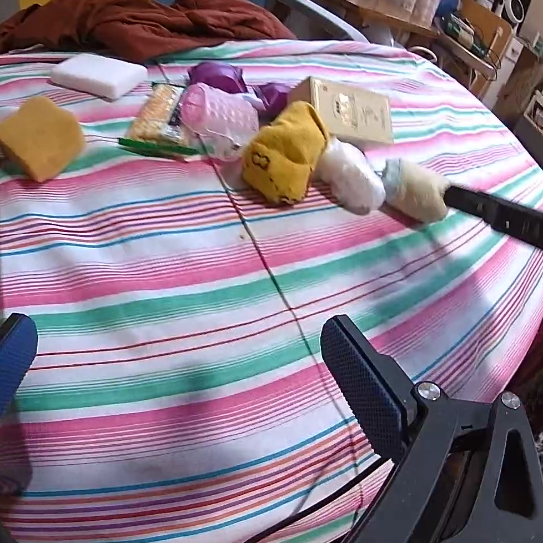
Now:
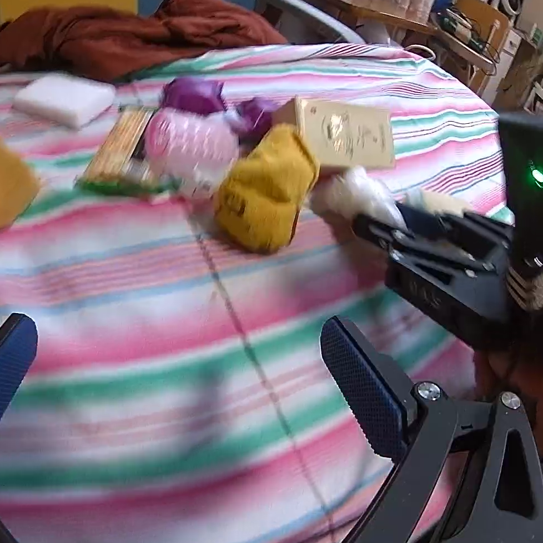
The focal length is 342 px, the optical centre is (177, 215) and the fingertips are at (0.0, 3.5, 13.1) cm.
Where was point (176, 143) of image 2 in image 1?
[210, 109]
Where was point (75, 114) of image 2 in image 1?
[113, 86]
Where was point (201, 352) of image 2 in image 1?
[234, 281]
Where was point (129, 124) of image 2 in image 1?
[163, 97]
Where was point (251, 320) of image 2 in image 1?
[276, 257]
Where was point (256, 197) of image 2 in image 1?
[278, 156]
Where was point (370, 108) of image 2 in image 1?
[372, 93]
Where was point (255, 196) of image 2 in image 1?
[277, 155]
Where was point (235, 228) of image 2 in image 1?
[259, 181]
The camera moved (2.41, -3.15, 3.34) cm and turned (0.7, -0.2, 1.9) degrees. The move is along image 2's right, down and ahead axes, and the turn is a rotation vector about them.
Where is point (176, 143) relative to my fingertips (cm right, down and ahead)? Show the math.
In image 1: (210, 109)
Lens distortion: small
With the camera's turn undone = (210, 109) rotated by (-0.7, 0.2, -1.9) degrees = (208, 112)
Shift in x = 208 - 176 = 32 px
Pixels from centre = 208 - 177 = 31 px
Depth = (focal length * move right - pixels from centre * move ahead) / shift = (342 * 2.41 - 31 * 3.34) / 32 = (824.22 - 103.54) / 32 = 720.68 / 32 = 22.5 cm
Right of the camera = (x - centre x) * depth / focal length = (176 - 177) * 22.5 / 342 = -0.1 cm
Down from the camera = (y - centre y) * depth / focal length = (143 - 215) * 22.5 / 342 = -4.7 cm
Offset = (right, down, depth) - fingertips = (-0.1, -4.7, 22.5) - (0.0, 3.5, 13.1) = (-0.1, -8.2, 9.4) cm
Would closing now pinch that exact spot? no
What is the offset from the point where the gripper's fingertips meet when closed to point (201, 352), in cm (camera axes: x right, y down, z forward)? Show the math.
In image 1: (234, 281)
Lens distortion: too large to triangulate
Depth: about 17.1 cm
Right of the camera: about 1.3 cm
Down from the camera: about 7.3 cm
Offset = (right, down, depth) - fingertips = (1.3, 7.3, 17.1) - (0.0, 3.5, 13.1) = (1.3, 3.8, 4.0) cm
Would closing now pinch that exact spot? no
